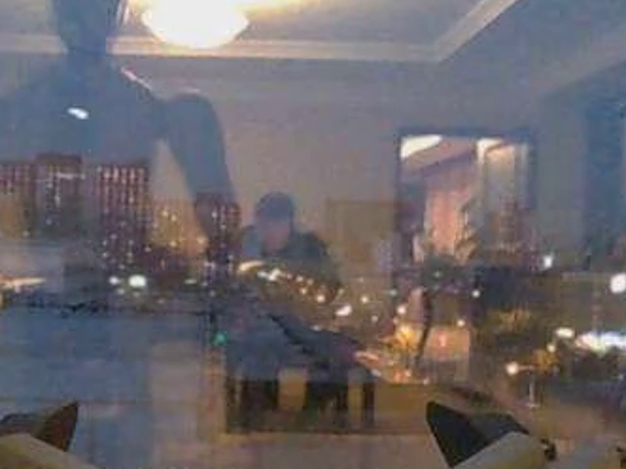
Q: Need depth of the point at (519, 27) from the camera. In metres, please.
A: It's 0.575m away.
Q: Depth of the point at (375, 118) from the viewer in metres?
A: Approximately 0.556m.
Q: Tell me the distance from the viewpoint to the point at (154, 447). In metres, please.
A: Close to 0.520m.
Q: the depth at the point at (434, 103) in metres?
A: I'd estimate 0.564m.
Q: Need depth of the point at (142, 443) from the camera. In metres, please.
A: 0.518m, roughly.
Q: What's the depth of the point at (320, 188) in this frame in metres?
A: Maybe 0.549m.
